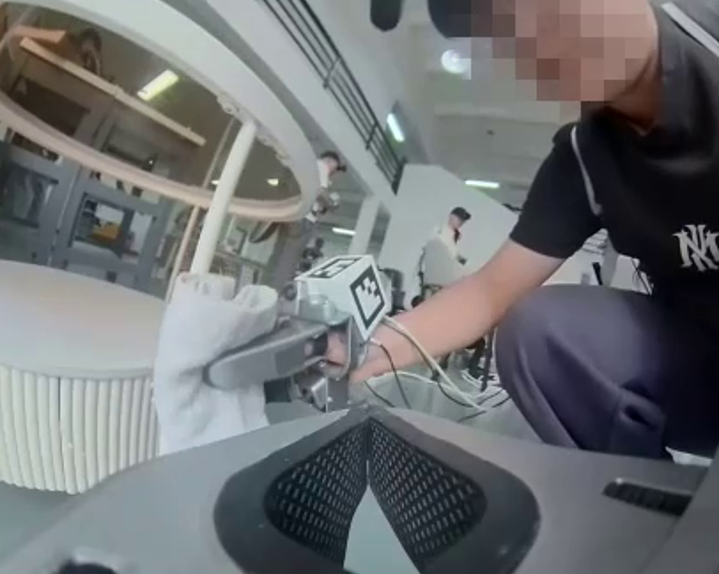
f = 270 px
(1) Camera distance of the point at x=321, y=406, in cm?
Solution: 25.9
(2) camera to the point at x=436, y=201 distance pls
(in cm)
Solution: 530.4
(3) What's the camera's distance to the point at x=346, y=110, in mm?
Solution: 3822
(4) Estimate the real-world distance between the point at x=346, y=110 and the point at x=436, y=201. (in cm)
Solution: 260.1
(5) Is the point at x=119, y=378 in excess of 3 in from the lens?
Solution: Yes
